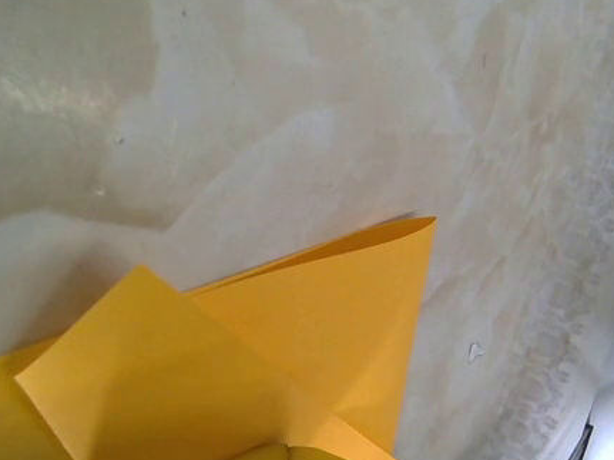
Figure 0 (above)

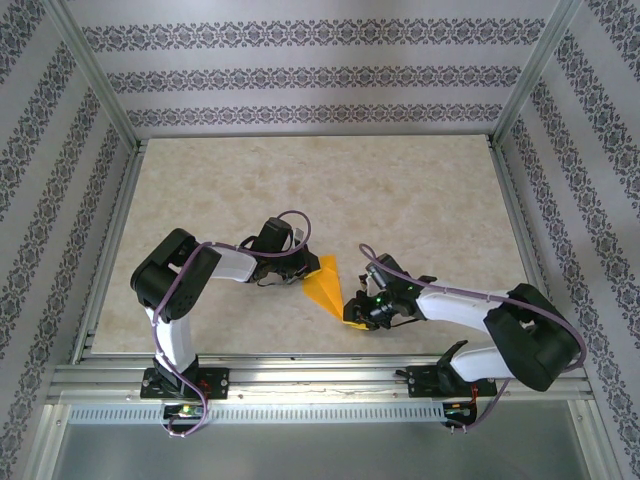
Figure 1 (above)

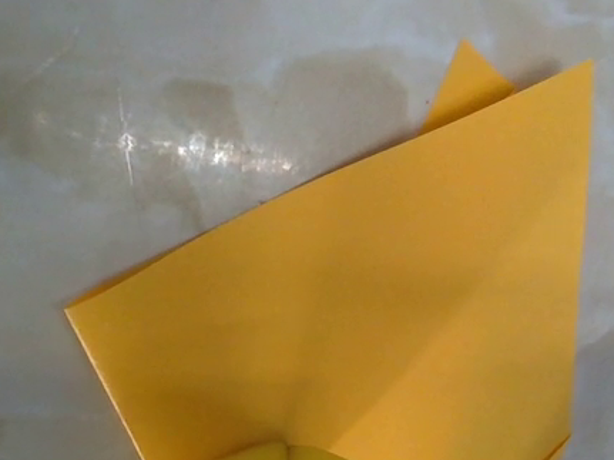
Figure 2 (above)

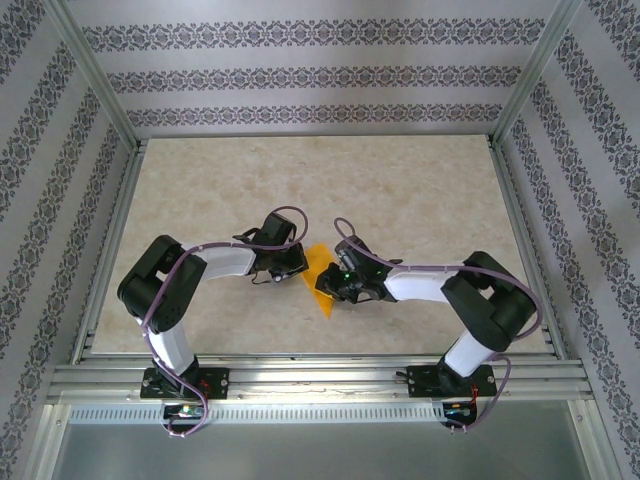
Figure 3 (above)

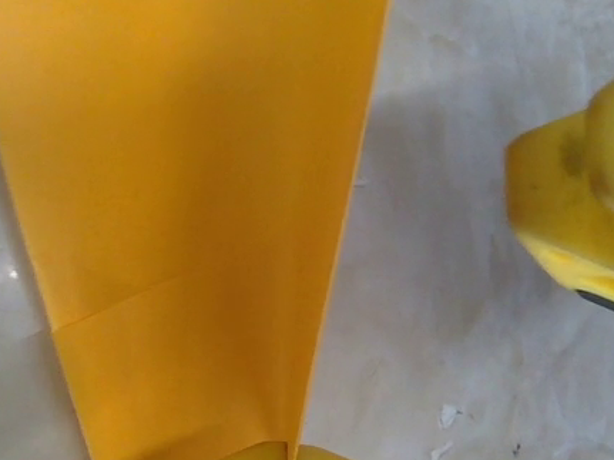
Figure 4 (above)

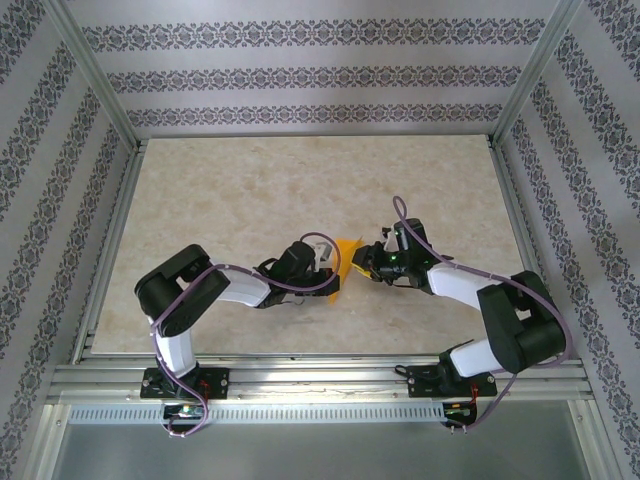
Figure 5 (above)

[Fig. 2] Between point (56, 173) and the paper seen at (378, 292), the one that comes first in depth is point (56, 173).
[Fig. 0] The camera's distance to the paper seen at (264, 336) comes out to eight centimetres.
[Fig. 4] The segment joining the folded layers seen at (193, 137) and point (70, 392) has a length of five centimetres.
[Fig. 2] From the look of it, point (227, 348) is eight centimetres from the camera.
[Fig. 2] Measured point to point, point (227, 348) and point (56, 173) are three centimetres apart.
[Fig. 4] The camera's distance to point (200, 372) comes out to ten centimetres.
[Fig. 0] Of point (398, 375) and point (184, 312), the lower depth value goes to point (184, 312).
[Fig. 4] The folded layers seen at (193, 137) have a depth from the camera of ten centimetres.
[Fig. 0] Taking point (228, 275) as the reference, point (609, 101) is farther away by sixteen centimetres.
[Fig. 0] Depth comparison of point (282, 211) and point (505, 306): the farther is point (505, 306).
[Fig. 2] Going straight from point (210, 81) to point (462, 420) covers nine centimetres.
